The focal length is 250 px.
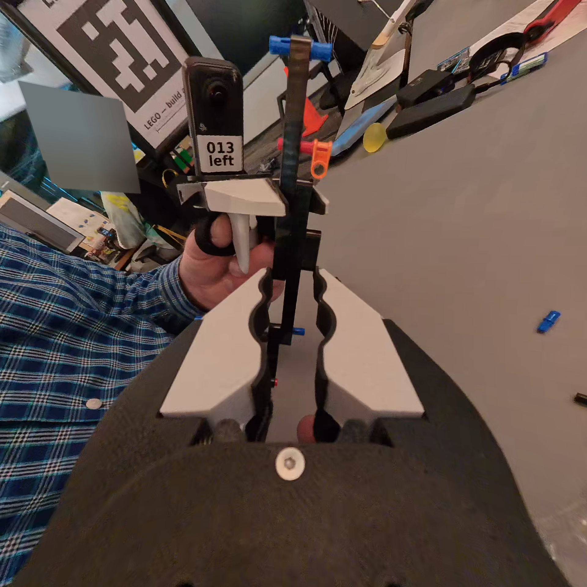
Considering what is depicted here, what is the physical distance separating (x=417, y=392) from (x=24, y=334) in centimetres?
27.5

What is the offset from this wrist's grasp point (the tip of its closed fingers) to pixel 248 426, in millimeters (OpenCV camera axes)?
(-44, 141, 83)

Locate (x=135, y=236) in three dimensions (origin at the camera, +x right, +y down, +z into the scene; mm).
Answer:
(-980, -355, 1526)

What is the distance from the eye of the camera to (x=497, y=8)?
1.758 feet

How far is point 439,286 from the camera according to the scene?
0.229m

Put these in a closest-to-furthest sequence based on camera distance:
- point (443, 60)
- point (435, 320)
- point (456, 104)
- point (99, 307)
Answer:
point (435, 320) < point (99, 307) < point (456, 104) < point (443, 60)

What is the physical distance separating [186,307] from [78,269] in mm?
140

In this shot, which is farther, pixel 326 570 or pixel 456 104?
pixel 456 104

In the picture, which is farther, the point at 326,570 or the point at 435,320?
the point at 435,320

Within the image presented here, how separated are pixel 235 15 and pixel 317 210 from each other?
12.977ft

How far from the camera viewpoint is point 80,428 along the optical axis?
18.8 centimetres

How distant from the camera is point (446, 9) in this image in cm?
74.3

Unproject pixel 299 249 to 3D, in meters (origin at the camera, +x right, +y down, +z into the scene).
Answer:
(0.003, -0.024, 0.135)

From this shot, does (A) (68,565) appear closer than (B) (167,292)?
Yes

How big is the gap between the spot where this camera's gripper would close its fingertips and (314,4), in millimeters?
702

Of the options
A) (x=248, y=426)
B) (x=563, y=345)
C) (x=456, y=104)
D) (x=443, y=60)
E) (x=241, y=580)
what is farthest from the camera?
(x=443, y=60)

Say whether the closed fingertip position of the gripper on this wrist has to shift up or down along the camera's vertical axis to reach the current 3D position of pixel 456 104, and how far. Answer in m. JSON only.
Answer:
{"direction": "up", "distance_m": 0.275}

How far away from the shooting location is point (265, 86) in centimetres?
428.6

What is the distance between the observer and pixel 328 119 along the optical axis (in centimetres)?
314.3

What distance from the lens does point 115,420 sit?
0.060m

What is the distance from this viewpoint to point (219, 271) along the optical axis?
0.234 metres

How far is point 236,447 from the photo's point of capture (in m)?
0.052

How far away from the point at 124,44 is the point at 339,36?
6.694 ft

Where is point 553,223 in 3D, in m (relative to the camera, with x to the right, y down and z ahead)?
(0.215, -0.058, 0.204)

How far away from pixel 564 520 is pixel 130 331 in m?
0.359

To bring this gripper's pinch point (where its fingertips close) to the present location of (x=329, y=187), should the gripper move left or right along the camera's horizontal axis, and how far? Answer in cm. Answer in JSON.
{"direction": "right", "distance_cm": 7.0}

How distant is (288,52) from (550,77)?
42.9 centimetres
